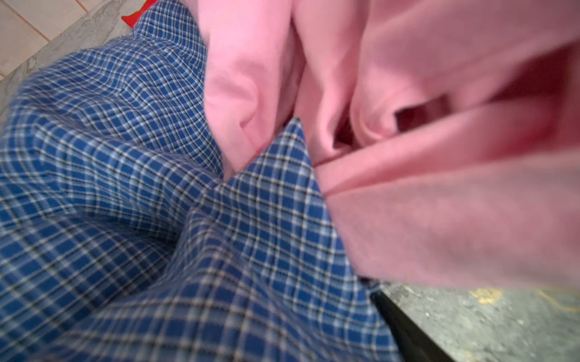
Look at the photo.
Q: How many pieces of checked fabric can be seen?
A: There is one piece of checked fabric.
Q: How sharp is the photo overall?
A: Somewhat blurry, especially near the edges
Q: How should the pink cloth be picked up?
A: Pinch one of its raised folds and lift it gently so it doesn't snag or drag other fabric along.
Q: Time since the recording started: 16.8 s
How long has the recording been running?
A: The recording has been running for 16.8 seconds.
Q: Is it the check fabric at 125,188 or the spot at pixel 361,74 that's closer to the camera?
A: spot at pixel 361,74
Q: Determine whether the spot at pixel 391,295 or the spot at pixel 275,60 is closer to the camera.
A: spot at pixel 275,60
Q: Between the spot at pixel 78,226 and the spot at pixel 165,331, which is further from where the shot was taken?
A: spot at pixel 78,226
